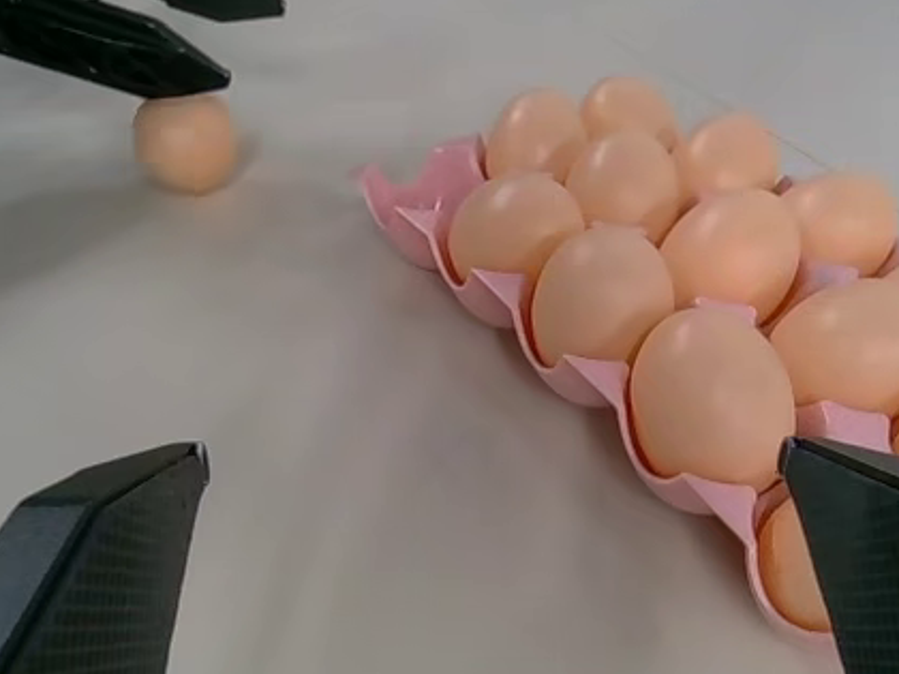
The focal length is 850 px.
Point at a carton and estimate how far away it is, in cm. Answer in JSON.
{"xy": [405, 210], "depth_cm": 29.1}
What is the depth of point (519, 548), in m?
0.23
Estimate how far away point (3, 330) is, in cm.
29.2
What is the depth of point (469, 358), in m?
0.28
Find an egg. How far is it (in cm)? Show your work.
Location: (185, 144)
Endpoints: (135, 152), (243, 140)
Size in the image = √((243 - 135)² + (152 - 140)²) = 109 px
Actual size ≈ 4.3 cm
Depth = focal length × actual size / size in the image = 850 × 4.3 / 109 = 33.5 cm
